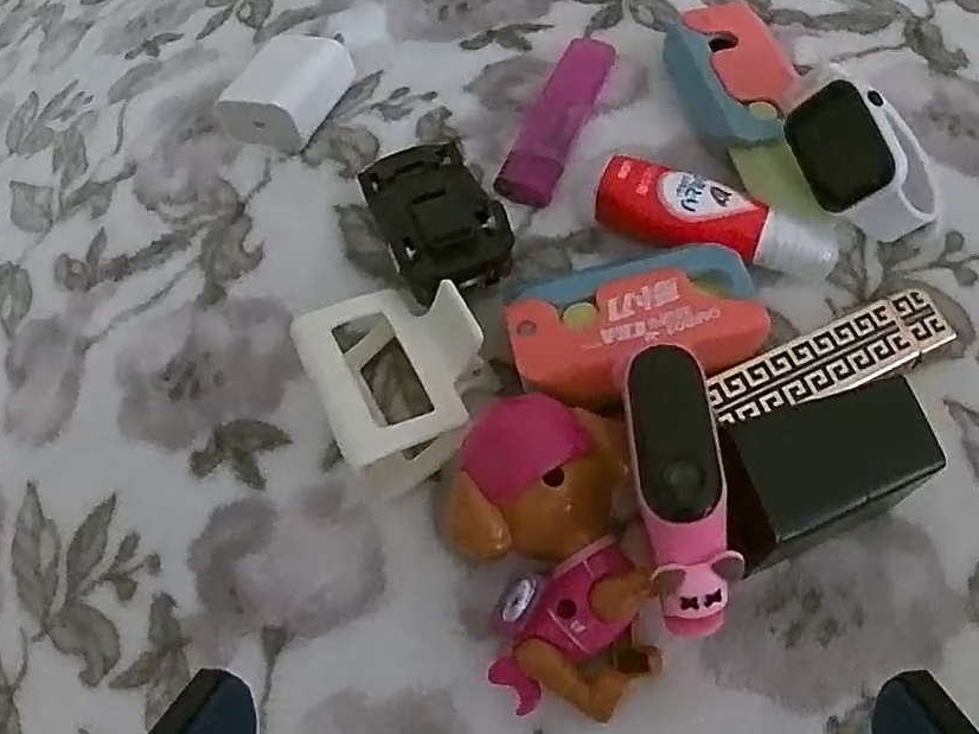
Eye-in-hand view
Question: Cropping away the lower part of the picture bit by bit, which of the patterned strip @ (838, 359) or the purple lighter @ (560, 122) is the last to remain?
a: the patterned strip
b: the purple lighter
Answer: b

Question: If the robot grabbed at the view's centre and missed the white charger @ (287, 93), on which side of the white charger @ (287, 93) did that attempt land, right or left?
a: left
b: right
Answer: b

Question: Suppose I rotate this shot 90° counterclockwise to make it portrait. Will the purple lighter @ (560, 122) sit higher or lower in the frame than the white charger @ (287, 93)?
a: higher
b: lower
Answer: a

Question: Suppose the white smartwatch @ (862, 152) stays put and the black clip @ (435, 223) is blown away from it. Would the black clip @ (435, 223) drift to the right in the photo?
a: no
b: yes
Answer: a

